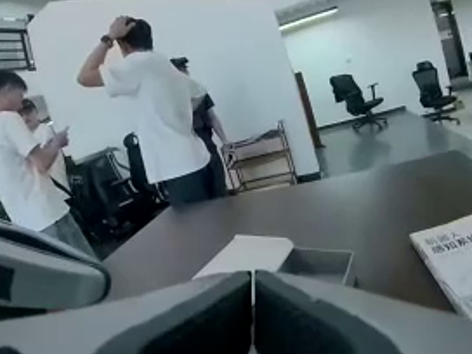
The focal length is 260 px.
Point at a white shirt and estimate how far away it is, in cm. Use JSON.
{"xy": [162, 94], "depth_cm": 121.8}
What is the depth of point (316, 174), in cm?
289.6
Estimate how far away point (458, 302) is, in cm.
27.0
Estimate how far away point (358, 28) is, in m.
4.524
